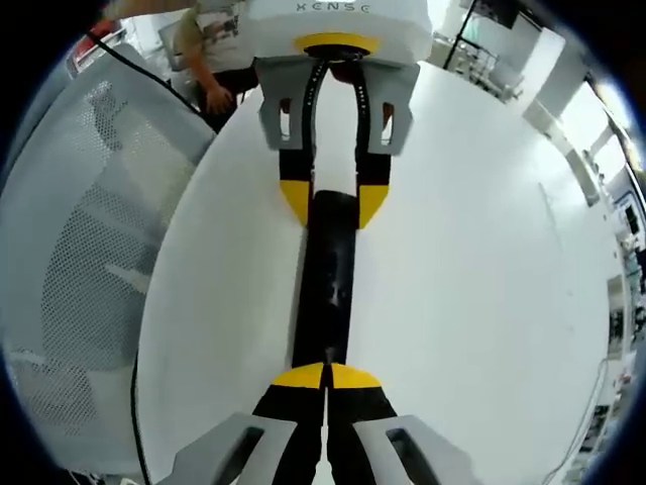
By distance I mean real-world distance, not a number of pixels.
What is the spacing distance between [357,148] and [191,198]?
6.79 inches

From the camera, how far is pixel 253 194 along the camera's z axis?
0.191 m

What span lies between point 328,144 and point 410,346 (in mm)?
221

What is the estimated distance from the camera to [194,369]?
140 mm

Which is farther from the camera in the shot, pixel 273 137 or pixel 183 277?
pixel 183 277

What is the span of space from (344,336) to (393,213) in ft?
0.398

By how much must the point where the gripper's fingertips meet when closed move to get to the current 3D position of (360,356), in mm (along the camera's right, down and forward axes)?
(17, 20, 26)

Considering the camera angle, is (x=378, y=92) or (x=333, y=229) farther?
(x=333, y=229)

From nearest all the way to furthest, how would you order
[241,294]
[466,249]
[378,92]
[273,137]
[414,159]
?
[378,92]
[273,137]
[241,294]
[466,249]
[414,159]

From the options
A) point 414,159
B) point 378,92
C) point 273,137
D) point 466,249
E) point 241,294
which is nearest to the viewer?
point 378,92

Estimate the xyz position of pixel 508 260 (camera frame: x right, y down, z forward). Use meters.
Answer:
(0.223, 0.000, 0.188)

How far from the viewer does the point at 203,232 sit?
0.177 metres

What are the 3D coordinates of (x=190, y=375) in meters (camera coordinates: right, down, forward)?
(-0.115, 0.099, 0.137)

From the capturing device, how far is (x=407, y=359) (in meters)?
0.154

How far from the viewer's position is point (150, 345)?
0.459ft

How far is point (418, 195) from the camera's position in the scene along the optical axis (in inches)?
8.01

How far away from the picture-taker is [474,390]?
0.143m

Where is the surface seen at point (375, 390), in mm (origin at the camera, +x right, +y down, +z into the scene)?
(22, 55, 77)

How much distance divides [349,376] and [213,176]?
22.4 cm

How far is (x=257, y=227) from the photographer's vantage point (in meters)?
0.181

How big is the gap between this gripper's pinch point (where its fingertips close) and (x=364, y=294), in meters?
0.054

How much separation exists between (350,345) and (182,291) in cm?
15.2

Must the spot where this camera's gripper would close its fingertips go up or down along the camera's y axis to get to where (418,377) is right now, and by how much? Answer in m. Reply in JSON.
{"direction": "down", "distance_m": 0.044}

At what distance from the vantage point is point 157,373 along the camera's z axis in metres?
0.133

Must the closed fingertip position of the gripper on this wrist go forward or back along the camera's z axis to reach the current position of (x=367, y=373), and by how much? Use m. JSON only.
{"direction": "back", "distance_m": 0.036}

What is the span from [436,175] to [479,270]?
0.121 meters

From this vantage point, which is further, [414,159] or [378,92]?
[414,159]
